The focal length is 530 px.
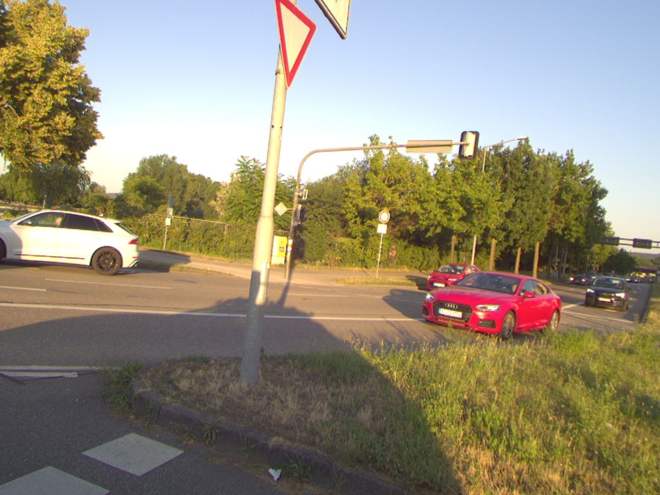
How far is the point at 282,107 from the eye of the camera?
189 inches

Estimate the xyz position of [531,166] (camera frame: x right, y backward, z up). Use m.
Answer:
(14.93, -40.94, 5.84)

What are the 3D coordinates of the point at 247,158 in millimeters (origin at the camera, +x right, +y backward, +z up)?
(-5120, -32393, 5321)

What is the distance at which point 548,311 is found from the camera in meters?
13.2

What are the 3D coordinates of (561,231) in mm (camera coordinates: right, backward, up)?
(23530, -56512, 1580)

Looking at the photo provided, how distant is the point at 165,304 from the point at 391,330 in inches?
183

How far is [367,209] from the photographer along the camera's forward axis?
33340 millimetres

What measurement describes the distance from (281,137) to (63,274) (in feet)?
36.4

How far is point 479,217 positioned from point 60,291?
2927cm

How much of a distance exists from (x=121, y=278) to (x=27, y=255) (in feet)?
8.15

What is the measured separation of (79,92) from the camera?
21.3m

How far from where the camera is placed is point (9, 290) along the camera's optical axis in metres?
9.57

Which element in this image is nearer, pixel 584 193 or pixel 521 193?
pixel 521 193

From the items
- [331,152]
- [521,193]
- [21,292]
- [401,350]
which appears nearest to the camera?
[401,350]

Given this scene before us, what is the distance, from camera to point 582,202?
182 ft

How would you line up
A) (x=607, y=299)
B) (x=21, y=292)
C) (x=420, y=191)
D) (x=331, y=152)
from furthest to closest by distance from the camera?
1. (x=420, y=191)
2. (x=607, y=299)
3. (x=331, y=152)
4. (x=21, y=292)

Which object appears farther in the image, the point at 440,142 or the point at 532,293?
the point at 440,142

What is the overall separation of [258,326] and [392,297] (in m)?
11.7

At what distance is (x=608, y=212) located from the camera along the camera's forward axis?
187ft

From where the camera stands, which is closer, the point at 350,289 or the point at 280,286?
the point at 280,286

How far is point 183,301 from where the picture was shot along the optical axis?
11.5m

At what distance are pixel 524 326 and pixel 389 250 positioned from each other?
2679cm

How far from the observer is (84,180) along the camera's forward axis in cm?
4908
